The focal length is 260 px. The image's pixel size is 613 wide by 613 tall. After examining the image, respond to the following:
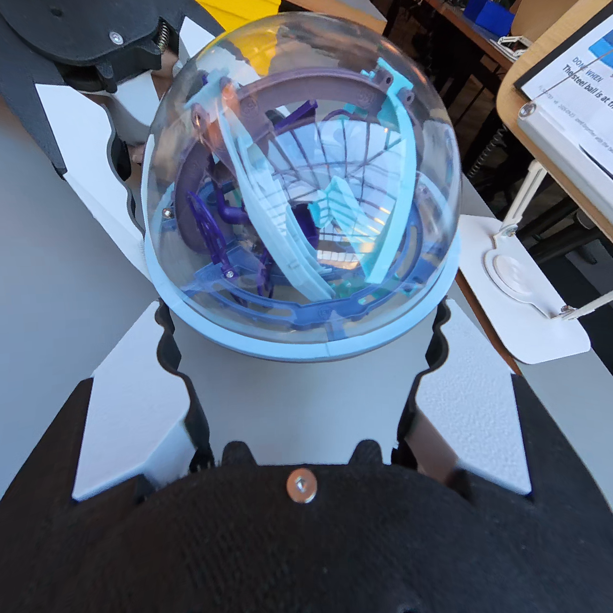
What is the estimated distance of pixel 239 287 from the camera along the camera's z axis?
105 mm

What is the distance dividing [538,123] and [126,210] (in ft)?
1.103

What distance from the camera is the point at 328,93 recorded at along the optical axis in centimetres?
9.5

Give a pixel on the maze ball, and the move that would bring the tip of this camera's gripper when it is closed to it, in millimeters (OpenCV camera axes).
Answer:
(298,185), offset (-1, -31, -60)

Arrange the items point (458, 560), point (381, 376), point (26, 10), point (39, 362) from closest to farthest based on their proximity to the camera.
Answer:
point (458, 560) → point (26, 10) → point (39, 362) → point (381, 376)

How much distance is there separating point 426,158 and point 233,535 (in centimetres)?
12.6

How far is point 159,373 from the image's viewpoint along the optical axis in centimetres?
7.9

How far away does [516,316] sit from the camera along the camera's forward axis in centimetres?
31.2

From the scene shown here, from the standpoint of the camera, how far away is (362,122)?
9.5 centimetres

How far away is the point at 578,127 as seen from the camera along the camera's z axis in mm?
220

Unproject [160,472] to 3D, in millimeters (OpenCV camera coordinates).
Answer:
(-34, 39, 60)

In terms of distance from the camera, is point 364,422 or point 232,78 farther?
point 364,422

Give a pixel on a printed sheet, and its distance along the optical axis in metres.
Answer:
(580, 99), 0.221 metres

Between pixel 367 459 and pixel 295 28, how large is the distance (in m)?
0.154

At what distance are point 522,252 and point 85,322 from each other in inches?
20.90

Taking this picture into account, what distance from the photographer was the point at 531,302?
12.93 inches

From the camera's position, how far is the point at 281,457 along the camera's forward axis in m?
0.169

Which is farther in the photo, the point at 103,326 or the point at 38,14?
the point at 103,326

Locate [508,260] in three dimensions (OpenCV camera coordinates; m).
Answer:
(0.277, -0.063, 0.353)
